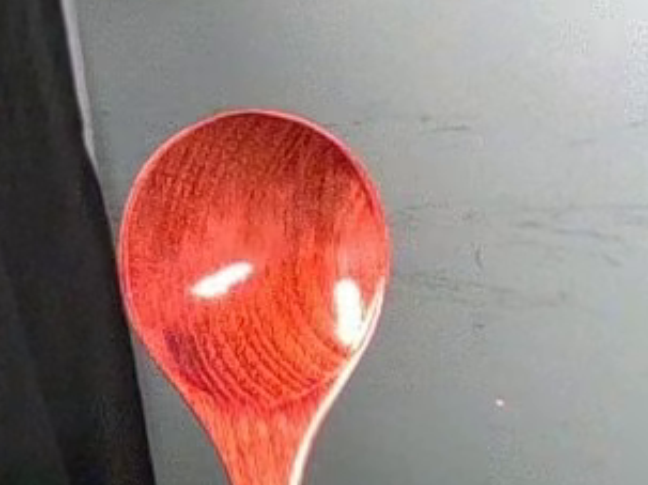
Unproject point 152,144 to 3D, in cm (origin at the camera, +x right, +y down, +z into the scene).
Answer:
(-17.7, -10.2, 85.6)

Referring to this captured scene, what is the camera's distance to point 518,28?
649 mm

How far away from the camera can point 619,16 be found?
614mm

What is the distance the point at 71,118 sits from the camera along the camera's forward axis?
0.855m

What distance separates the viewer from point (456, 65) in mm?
680

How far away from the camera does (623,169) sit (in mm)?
642

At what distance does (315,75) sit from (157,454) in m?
0.497

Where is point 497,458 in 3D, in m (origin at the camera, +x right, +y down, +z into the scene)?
(0.148, 0.187, 0.759)

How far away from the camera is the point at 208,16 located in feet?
2.564

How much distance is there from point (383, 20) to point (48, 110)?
363 millimetres

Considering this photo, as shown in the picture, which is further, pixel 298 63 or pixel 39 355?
pixel 39 355

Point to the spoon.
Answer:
(251, 257)

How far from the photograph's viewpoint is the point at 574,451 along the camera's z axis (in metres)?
0.723

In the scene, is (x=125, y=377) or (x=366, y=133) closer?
(x=366, y=133)

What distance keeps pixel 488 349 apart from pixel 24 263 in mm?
479

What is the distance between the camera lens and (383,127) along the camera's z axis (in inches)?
28.53

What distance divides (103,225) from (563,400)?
49.1cm

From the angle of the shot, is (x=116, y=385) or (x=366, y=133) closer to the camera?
(x=366, y=133)
